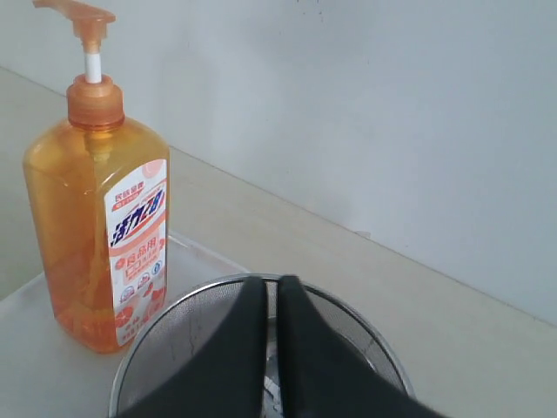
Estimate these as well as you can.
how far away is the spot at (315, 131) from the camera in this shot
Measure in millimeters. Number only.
556
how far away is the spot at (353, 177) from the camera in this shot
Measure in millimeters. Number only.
558
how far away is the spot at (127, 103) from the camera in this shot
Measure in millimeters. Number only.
710
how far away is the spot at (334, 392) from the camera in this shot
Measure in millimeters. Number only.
67
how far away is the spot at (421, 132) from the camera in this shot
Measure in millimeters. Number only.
488
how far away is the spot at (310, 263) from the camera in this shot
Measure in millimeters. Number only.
539
